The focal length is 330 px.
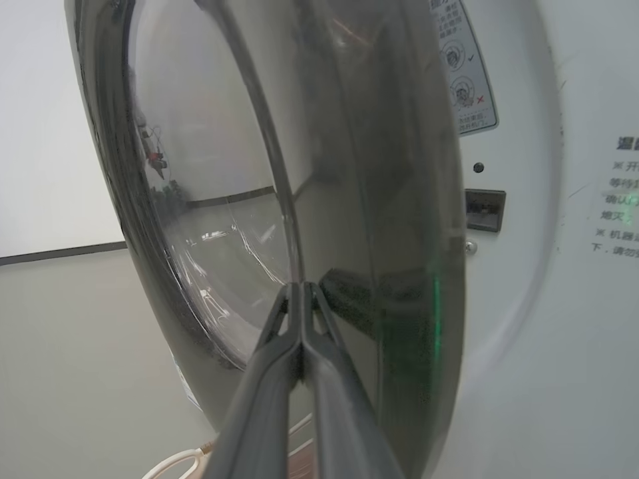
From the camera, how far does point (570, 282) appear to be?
0.184 m

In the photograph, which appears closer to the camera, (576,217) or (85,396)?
(576,217)

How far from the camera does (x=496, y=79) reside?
19.3 centimetres

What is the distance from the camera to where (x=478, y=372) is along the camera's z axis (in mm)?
235

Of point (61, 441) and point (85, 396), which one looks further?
point (85, 396)

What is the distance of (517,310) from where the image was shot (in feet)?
0.704

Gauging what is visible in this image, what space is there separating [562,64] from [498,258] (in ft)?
0.355

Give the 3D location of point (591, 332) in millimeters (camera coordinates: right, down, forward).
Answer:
(147, 51, 182)

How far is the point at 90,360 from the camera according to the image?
856 mm

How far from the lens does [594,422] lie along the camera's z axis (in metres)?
0.193

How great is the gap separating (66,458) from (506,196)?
891mm

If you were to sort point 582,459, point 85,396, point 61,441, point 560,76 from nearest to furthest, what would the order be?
point 560,76, point 582,459, point 61,441, point 85,396

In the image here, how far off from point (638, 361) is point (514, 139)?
13.4 centimetres

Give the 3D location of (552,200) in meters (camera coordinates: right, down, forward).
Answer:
(0.127, -0.021, 0.189)

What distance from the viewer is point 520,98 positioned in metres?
0.188

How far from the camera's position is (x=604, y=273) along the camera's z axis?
170mm

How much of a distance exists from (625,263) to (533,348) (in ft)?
0.235

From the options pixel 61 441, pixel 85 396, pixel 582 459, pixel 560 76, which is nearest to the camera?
pixel 560 76

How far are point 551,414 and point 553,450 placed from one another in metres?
0.030

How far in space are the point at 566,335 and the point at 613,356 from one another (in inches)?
0.89

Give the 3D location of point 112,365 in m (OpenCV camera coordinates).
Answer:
(-0.585, 0.355, 0.839)

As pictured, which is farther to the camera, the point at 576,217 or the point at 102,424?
the point at 102,424

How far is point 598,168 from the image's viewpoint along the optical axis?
0.538 ft
